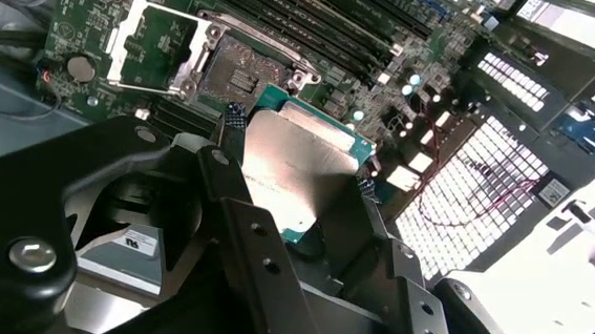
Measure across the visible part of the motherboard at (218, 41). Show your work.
True size ~ 31.6 cm
Opposite edges: (47, 41), (473, 41)
Apparent size = 473 - 47 = 426 px
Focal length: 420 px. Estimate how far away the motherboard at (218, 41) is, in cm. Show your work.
Depth = focal length * true size / apparent size = 420 * 31.6 / 426 = 31.2 cm
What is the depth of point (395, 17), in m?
0.294
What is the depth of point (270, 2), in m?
0.289
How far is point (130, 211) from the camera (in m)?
0.103
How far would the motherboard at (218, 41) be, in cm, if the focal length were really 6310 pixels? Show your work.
Depth = focal length * true size / apparent size = 6310 * 31.6 / 426 = 468.1 cm
